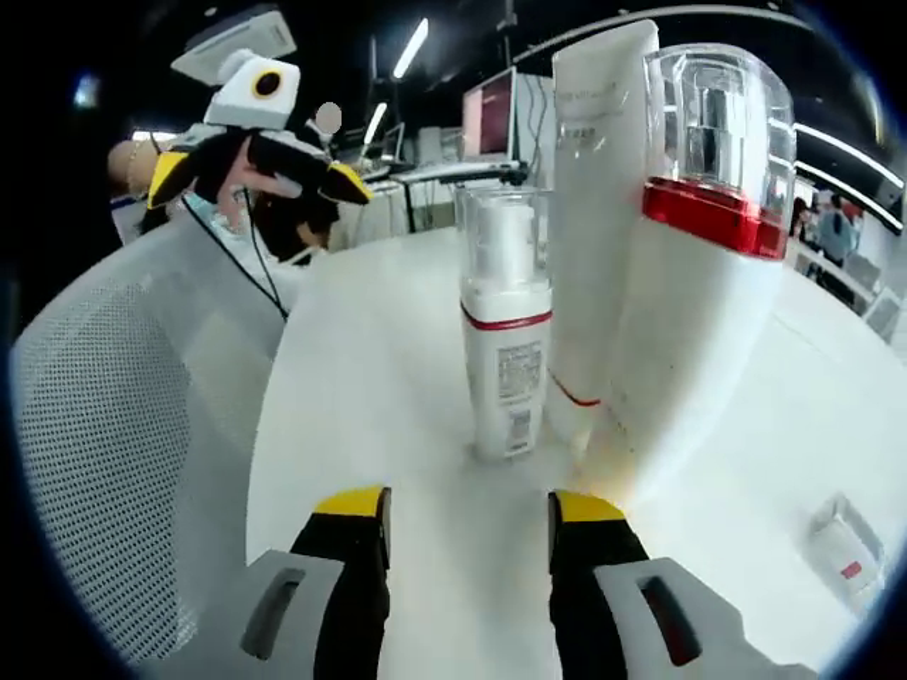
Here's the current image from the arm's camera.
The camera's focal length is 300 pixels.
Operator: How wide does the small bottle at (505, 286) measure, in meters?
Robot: 0.030
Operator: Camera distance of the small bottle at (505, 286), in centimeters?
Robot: 9.0
